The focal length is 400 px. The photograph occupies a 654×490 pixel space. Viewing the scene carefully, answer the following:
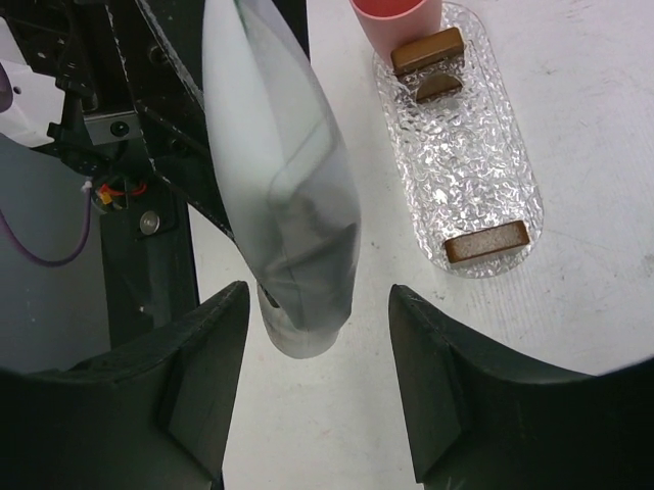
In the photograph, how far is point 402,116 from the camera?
0.414m

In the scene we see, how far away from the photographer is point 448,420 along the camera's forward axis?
3.17 inches

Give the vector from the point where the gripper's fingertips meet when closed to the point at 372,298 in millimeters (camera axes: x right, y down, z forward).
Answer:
(50, 36, 254)

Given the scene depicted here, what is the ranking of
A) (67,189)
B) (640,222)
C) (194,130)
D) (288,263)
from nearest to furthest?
(288,263) < (194,130) < (640,222) < (67,189)

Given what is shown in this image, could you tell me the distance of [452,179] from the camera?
1.276ft

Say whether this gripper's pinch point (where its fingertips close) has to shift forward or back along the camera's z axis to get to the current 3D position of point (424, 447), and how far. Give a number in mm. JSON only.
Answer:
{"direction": "back", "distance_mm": 50}

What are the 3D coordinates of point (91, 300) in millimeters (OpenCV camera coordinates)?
(-307, 75, 525)

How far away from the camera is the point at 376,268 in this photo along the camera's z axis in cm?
40.6

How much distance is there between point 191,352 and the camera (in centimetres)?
8.7

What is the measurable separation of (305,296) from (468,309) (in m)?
0.325

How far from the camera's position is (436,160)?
397mm

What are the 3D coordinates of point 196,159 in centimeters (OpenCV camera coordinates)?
(-4.2, -2.7, 13.1)

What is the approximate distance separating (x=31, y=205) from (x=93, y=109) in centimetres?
57.8

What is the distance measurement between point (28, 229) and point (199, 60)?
0.640m

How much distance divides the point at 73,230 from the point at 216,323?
55.3 cm

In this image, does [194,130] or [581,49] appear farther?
[581,49]

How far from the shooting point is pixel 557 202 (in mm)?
360

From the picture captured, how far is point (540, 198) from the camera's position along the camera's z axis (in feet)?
1.194

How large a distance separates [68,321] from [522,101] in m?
0.603

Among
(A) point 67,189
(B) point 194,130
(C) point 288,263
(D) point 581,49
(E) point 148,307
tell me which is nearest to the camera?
(C) point 288,263

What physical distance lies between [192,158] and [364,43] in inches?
14.93

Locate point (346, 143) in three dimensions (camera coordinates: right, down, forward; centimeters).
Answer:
(2.4, -10.9, 43.6)

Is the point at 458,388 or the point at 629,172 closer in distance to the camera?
the point at 458,388

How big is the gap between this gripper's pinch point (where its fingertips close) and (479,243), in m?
0.194

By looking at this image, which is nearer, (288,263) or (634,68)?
(288,263)

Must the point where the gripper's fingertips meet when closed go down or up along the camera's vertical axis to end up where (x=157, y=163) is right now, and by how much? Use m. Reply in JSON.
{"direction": "up", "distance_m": 0.046}

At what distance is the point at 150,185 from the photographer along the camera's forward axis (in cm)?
50.6
